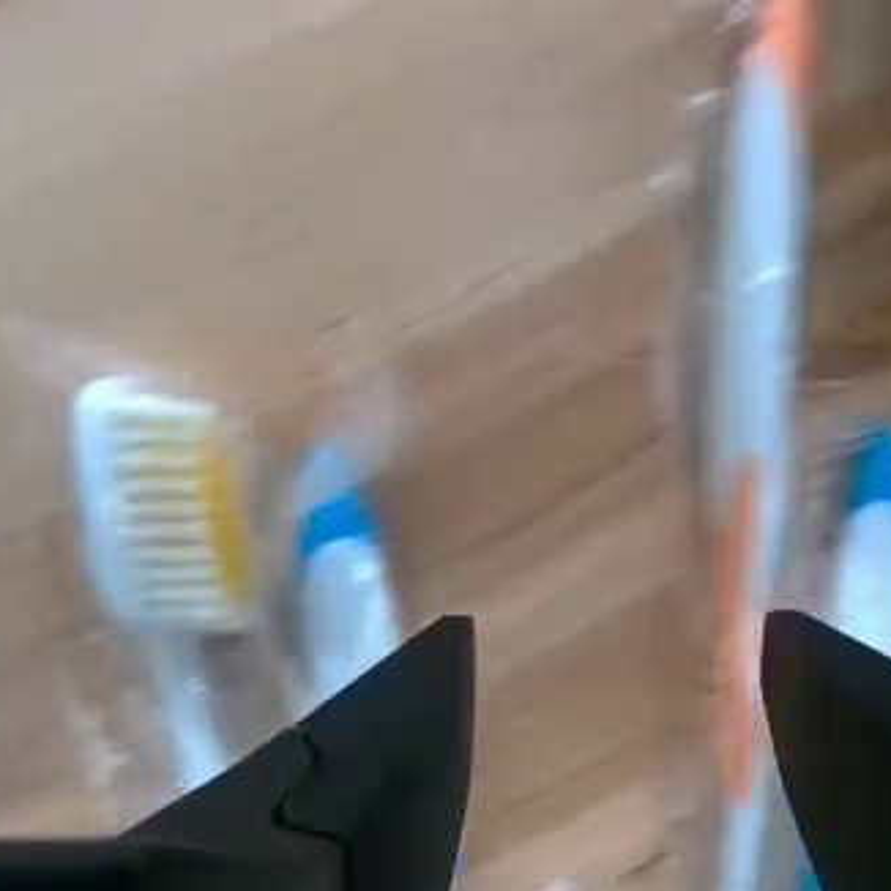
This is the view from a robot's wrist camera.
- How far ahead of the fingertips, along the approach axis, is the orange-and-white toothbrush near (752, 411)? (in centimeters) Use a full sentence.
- The gripper's remaining advance to be level with the orange-and-white toothbrush near (752, 411) is 3.2 centimeters.
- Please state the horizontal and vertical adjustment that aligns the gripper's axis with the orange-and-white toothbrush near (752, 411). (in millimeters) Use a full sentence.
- In the gripper frame, pointing the fingers straight at the orange-and-white toothbrush near (752, 411) calls for a shift of 20 millimeters right and 21 millimeters up.
